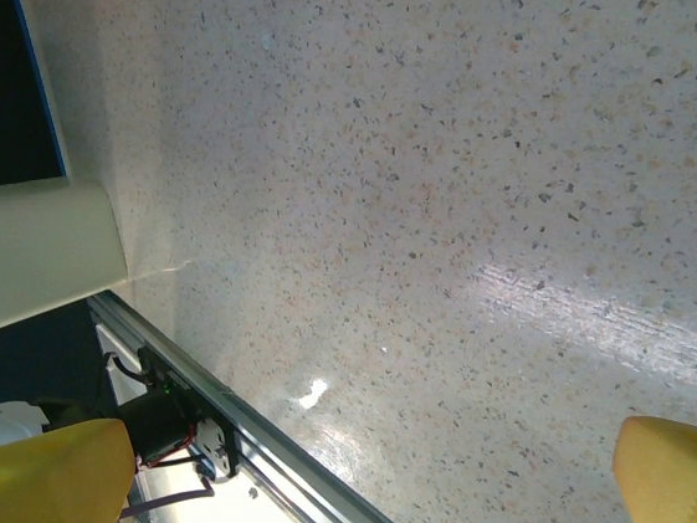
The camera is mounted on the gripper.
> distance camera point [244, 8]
0.260 m.
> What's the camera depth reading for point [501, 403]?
0.211 m.
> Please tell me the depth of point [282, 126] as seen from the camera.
0.266 m.
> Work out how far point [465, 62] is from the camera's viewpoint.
0.176 m.
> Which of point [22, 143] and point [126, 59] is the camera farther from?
Point [22, 143].
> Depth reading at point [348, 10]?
0.209 m.
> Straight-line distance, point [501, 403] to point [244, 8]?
0.238 m.
